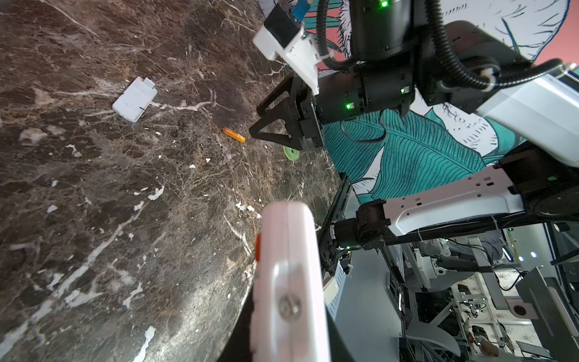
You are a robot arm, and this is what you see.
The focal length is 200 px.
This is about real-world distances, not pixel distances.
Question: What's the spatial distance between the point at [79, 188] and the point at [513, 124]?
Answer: roughly 449 mm

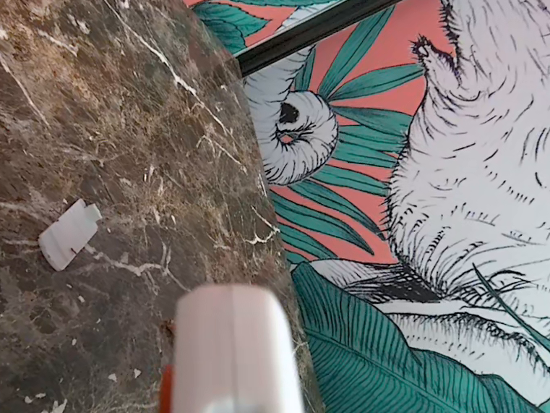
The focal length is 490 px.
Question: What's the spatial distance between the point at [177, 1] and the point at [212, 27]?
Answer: roughly 173 mm

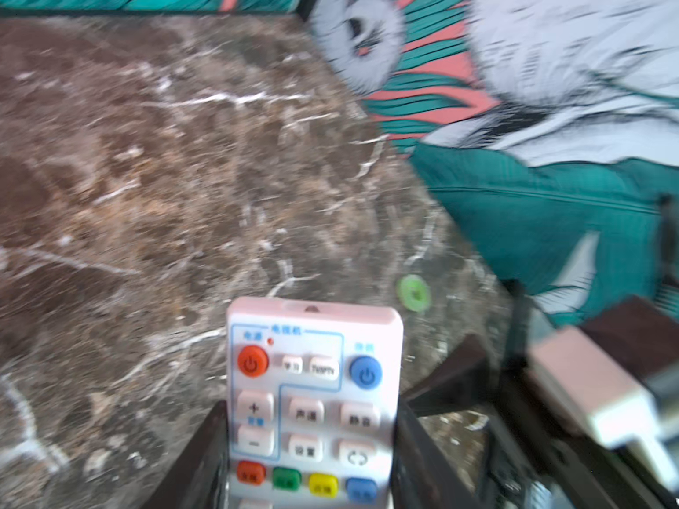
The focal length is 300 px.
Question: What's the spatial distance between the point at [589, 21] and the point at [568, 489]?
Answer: roughly 570 mm

